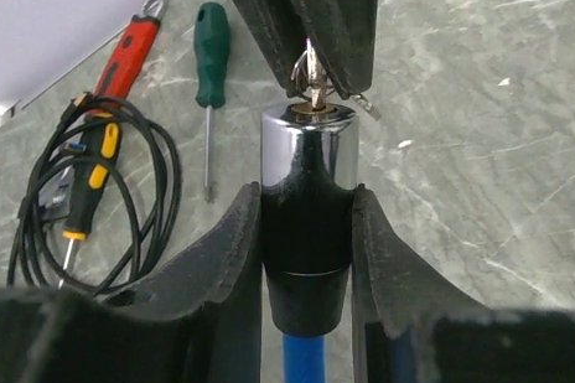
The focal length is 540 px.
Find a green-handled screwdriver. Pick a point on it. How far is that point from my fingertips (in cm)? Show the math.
Where the fingertips would meet: at (316, 199), depth ≈ 14.9 cm
Green-handled screwdriver: at (210, 27), depth ≈ 41.4 cm
Forward = object depth - fingertip depth = 41.4 - 14.9 = 26.5 cm
Right of the fingertips ≈ -9.3 cm
Down from the fingertips ≈ -10.1 cm
Straight-line distance = √(forward² + right² + down²) = √(26.5² + (-9.3)² + (-10.1)²) = 29.8 cm
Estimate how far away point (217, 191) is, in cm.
38.1
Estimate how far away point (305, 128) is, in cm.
12.8
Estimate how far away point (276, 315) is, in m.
0.15
